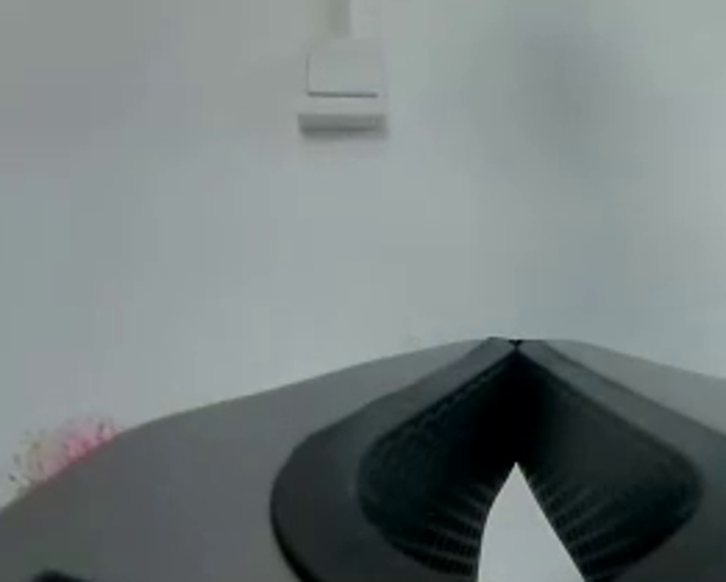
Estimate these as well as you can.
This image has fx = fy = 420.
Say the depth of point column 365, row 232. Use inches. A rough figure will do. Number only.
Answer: 17
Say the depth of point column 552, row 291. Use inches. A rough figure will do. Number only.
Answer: 18
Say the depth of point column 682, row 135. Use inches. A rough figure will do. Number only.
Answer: 19
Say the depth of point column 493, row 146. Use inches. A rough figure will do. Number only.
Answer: 18
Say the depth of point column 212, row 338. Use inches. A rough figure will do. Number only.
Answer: 16
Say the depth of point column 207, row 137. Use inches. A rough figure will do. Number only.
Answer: 16
